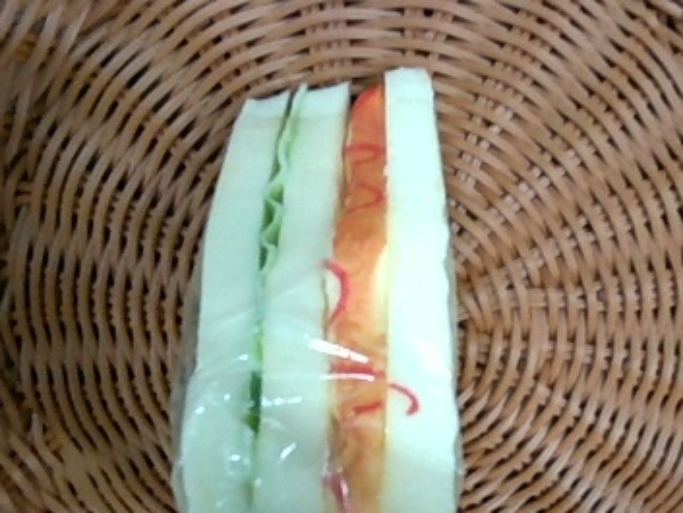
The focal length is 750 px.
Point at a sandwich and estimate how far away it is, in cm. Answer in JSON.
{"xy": [320, 450], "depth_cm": 12.9}
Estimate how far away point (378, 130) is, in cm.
16.7
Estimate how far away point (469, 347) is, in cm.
20.8
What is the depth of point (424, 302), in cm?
14.4
